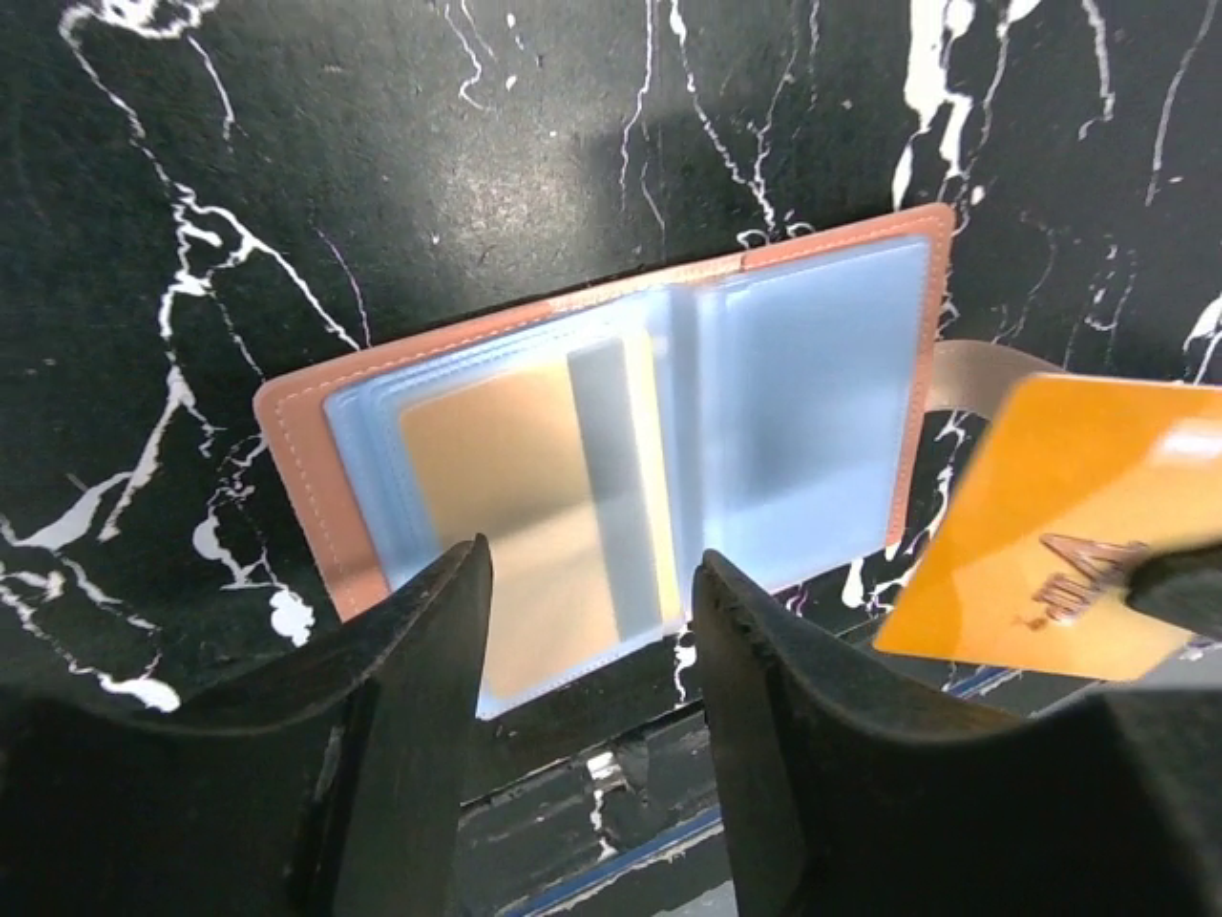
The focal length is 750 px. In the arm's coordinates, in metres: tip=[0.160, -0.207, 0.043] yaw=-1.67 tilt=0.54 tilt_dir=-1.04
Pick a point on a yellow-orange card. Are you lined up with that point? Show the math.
Yellow-orange card: pixel (1096, 472)
Spot straight below the gripper: (550, 506)
Offset right in the picture ≈ 0.059 m
Offset up in the picture ≈ 0.036 m
Picture right, in the arm's axes = (cos(yaw), sin(yaw)) = (cos(-1.67), sin(-1.67)) = (-0.099, -0.995)
Picture up, in the arm's axes = (-sin(yaw), cos(yaw)) = (0.995, -0.099)
Move = offset right × picture right + offset up × picture up = 0.059 × (-0.099, -0.995) + 0.036 × (0.995, -0.099) = (0.030, -0.062) m
New position = tip + move = (0.160, -0.207) + (0.030, -0.062) = (0.190, -0.269) m
Distance to move = √(0.030² + (-0.062)²) = 0.069 m
Lined up (within 0.02 m)? 0.069 ≥ 0.02, so no
